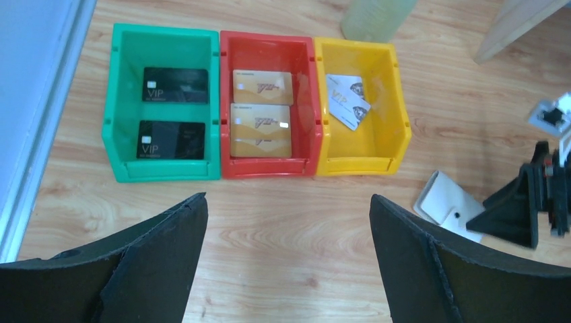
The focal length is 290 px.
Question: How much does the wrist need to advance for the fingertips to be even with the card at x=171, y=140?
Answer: About 18.6 cm.

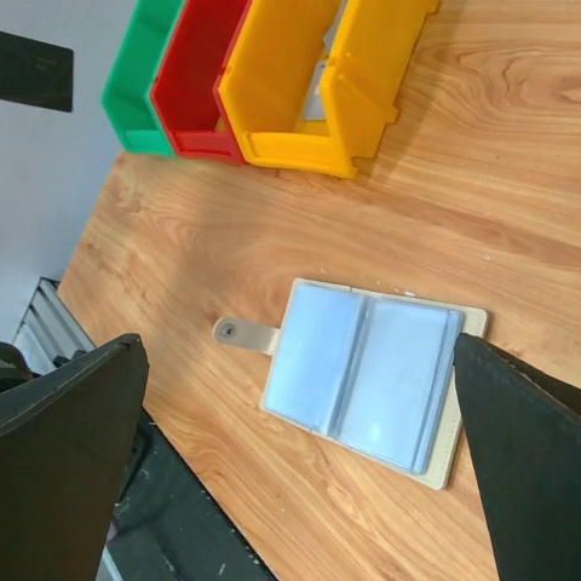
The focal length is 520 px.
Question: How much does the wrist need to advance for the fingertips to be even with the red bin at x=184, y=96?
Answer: About 39.0 cm.

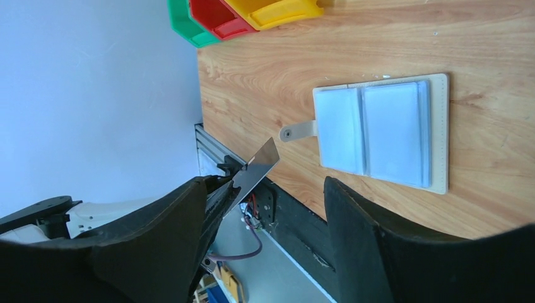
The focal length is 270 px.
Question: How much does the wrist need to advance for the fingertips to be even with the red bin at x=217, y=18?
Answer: About 37.3 cm.

